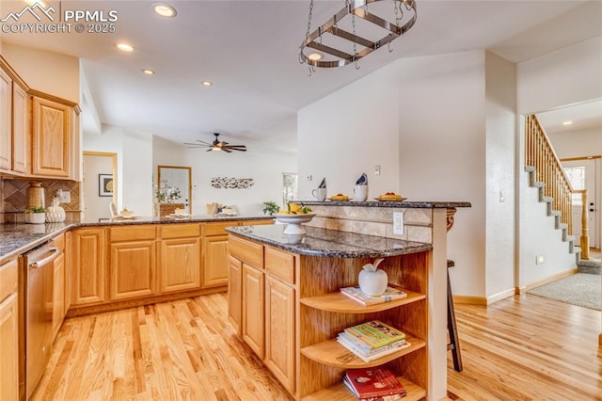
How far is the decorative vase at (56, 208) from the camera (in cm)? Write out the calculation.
Edge pixels: (55, 197), (55, 223)
Real size ≈ 26.5 cm
Size in pixels = 223 − 197 = 26 px
Focal length ≈ 290 px
Depth = focal length × real size ÷ size in pixels = 290 × 26.5 ÷ 26 = 295.6 cm
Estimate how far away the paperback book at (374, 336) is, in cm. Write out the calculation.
Edge pixels: (343, 331), (405, 337)
Real size ≈ 35.2 cm
Size in pixels = √((405 − 343)² + (337 − 331)²) = 62 px
Depth = focal length × real size ÷ size in pixels = 290 × 35.2 ÷ 62 = 164.6 cm
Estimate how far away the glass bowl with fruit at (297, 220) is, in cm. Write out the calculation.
Edge pixels: (273, 215), (315, 215)
Real size ≈ 29.1 cm
Size in pixels = 315 − 273 = 42 px
Depth = focal length × real size ÷ size in pixels = 290 × 29.1 ÷ 42 = 200.9 cm
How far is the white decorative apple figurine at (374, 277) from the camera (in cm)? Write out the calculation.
Edge pixels: (377, 259), (377, 296)
Real size ≈ 20.1 cm
Size in pixels = 296 − 259 = 37 px
Depth = focal length × real size ÷ size in pixels = 290 × 20.1 ÷ 37 = 157.5 cm
